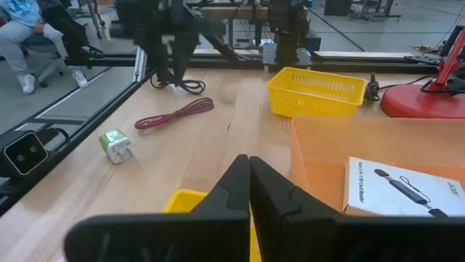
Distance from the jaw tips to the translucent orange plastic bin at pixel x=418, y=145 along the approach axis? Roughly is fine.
186 mm
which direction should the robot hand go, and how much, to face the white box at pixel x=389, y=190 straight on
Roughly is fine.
right: 164 mm and down: 98 mm
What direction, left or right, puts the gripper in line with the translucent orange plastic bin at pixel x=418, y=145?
right
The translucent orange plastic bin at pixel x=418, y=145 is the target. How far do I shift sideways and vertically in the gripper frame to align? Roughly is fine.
right: 234 mm and down: 70 mm
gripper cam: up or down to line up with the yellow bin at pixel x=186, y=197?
down
